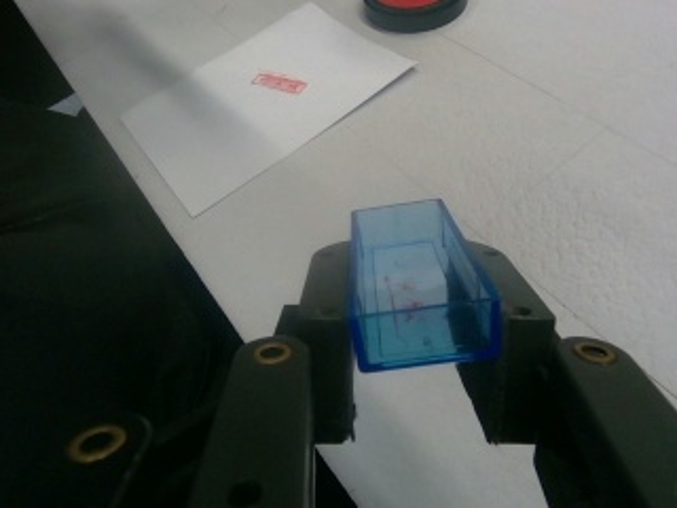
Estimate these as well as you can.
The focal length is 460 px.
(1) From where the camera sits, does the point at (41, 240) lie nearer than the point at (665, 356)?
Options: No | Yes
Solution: No
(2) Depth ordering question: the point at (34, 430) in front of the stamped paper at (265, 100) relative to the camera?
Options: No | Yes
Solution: Yes
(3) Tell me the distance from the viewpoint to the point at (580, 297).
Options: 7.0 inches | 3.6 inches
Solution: 7.0 inches
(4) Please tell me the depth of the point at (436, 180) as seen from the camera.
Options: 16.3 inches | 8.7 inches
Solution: 8.7 inches
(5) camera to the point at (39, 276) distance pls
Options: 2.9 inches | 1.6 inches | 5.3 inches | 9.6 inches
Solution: 9.6 inches
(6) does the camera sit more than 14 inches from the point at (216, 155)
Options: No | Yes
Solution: No
